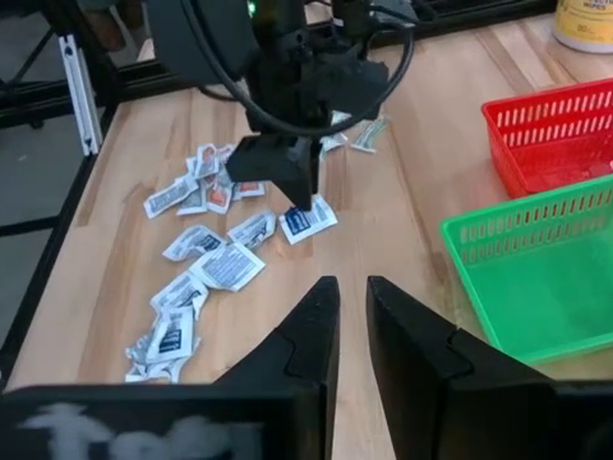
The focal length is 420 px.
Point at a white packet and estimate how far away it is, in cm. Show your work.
Position in the image: (302, 224)
Endpoints: (283, 231), (329, 207)
Size in the image = √((329 - 283)² + (231 - 207)²) = 52 px
True size ≈ 5.0 cm
Distance from the camera = focal length · true size / size in the image = 420 · 5.0 / 52 = 40.4 cm
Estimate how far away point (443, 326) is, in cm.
7.9
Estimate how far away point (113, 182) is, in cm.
49.4
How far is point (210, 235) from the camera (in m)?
0.411
